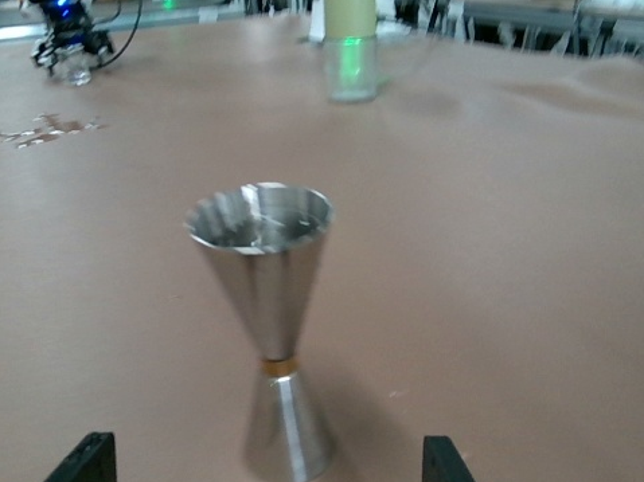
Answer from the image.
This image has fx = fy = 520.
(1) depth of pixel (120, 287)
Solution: Looks like 34.2 centimetres.
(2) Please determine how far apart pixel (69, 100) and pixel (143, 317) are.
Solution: Roughly 66.4 centimetres in a straight line.
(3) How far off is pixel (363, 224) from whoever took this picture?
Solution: Estimated at 40.7 centimetres.
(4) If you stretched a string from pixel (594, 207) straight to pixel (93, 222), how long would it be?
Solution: The distance is about 40.8 centimetres.
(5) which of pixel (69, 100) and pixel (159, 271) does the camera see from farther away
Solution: Pixel (69, 100) sits farther back.
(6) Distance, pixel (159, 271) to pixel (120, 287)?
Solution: roughly 2.9 centimetres
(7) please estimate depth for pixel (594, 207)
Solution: Roughly 41.5 centimetres.
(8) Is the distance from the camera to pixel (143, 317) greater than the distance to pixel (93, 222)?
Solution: no
